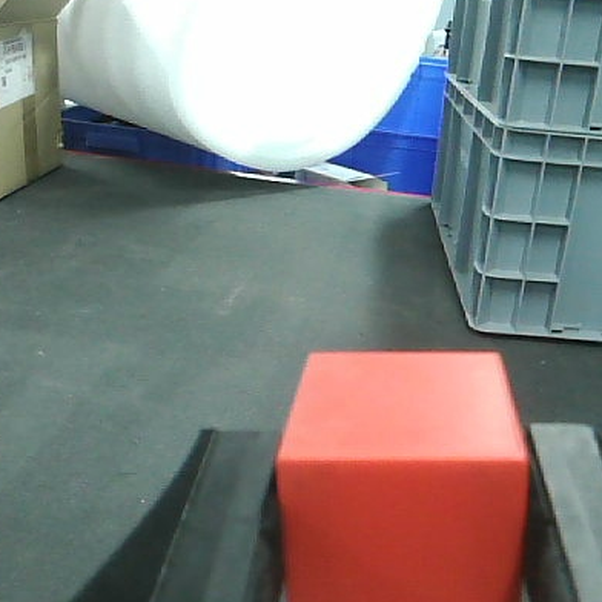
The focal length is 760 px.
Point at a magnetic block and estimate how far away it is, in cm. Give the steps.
Position in the image: (403, 456)
Opposite edges: (281, 504), (525, 504)
Apparent size = 525 − 281 = 244 px
Actual size ≈ 3.0 cm
Distance = focal length × actual size / apparent size = 760 × 3.0 / 244 = 9.3 cm
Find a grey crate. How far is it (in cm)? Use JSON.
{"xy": [587, 235], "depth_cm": 80.4}
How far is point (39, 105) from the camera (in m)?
1.225
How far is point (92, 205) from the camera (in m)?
1.147
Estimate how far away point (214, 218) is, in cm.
114.7
